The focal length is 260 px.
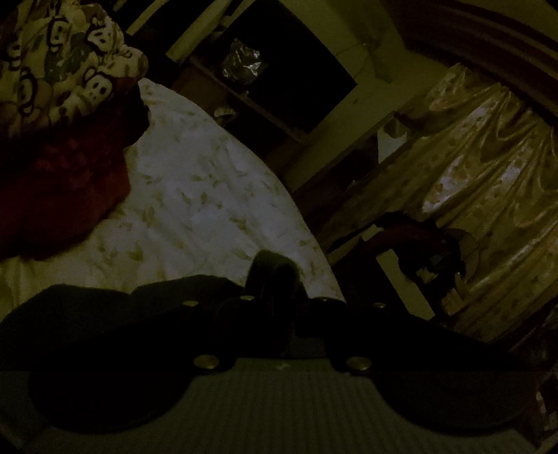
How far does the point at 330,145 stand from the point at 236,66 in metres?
1.077

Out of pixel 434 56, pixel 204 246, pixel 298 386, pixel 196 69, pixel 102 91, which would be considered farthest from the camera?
pixel 434 56

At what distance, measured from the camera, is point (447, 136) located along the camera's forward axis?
1625 millimetres

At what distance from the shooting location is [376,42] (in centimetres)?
192.3

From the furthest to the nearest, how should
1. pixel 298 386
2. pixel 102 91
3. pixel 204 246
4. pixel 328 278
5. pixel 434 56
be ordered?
pixel 434 56 > pixel 328 278 > pixel 204 246 > pixel 102 91 > pixel 298 386

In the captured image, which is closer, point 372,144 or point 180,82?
point 180,82

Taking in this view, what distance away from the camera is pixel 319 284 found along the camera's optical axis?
627 millimetres

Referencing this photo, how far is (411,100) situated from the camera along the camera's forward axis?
1.884m

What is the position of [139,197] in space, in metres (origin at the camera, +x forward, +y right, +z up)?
(0.407, -0.261, 0.048)

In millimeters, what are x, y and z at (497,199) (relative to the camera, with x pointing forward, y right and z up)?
(1307, 1421, 167)

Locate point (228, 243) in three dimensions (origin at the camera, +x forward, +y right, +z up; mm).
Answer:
(495, -112, -37)

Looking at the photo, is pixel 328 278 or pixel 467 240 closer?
pixel 328 278

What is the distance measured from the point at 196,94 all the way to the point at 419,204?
1.602 m

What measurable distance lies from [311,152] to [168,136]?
175.6 cm

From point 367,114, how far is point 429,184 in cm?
87.7

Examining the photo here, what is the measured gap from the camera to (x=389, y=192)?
5.938 ft

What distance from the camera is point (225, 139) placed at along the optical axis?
2.508ft

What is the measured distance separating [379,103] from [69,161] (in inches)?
92.95

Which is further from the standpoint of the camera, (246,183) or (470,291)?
(470,291)

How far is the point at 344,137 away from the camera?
2.092 meters

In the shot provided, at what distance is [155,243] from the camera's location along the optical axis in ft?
1.215

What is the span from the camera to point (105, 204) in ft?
0.932

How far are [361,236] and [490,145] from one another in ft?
4.208
